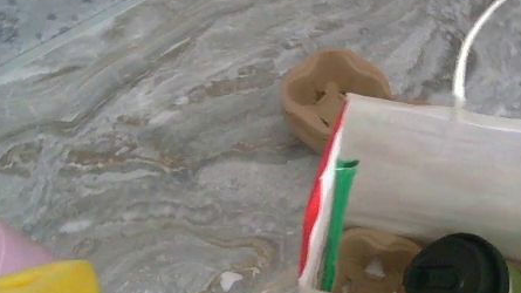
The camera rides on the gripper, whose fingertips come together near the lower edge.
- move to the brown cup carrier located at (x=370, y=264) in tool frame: 0.047 meters to the right, then 0.262 meters down, then 0.282 meters forward.
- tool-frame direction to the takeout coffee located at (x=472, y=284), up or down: Down.
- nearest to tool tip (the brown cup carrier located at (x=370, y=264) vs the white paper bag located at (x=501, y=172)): The white paper bag.
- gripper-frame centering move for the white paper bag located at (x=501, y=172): 0.119 meters to the right, then 0.097 meters down.
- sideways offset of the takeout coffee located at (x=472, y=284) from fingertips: 0.111 meters to the right.
